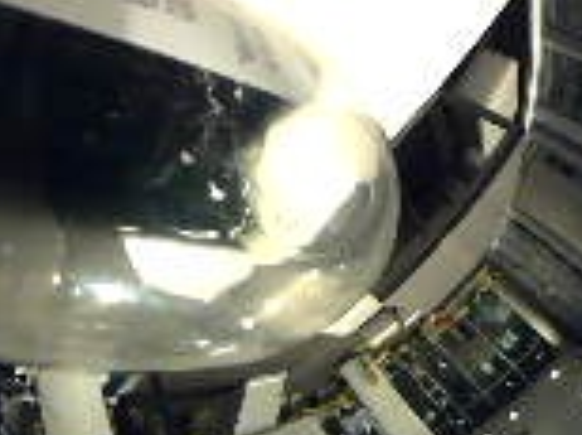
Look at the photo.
Give me the range from the camera to the point at (436, 145). The point at (436, 145) sits 1.60 m from the camera.
The point at (462, 304) vs the point at (413, 92), which is nearer the lens? In the depth comparison of the point at (462, 304) and the point at (413, 92), the closer one is the point at (413, 92).
Along the viewing direction, how far away is the point at (444, 236)? From the lens, the point at (444, 236) is about 1.10 m away.
Please report the distance between the lens and the point at (342, 365). The z-distance from the camera to the point at (342, 365) is 5.31 m.
How far back from the lens is the point at (406, 217)? The point at (406, 217) sits 2.00 m from the camera.
What distance separates the point at (500, 187) from the camera? The point at (500, 187) is at a depth of 1.17 m.
What distance separates the point at (462, 304) from the point at (406, 217)? The point at (462, 304) and the point at (406, 217) are 5.04 m apart.
Judging from the image, how far is the point at (444, 236) from the point at (436, 145)? From the point at (444, 236) to the point at (436, 145) it is 0.76 m.
